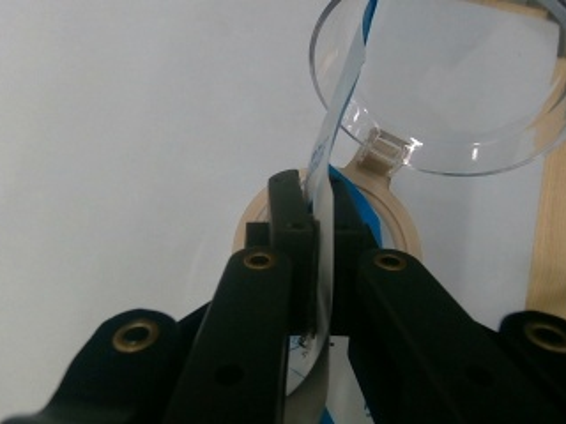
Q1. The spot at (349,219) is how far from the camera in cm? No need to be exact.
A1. about 10 centimeters

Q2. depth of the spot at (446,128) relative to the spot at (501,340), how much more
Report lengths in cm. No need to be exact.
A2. about 21 centimeters

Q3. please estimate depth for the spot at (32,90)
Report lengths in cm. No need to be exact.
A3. about 27 centimeters

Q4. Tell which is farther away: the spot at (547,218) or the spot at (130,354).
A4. the spot at (547,218)

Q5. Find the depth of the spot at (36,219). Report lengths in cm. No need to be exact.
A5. about 25 centimeters

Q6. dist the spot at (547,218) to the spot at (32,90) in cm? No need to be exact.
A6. about 38 centimeters

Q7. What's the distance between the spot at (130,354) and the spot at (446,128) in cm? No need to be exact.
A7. about 27 centimeters

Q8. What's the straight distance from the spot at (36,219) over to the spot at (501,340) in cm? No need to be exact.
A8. about 28 centimeters

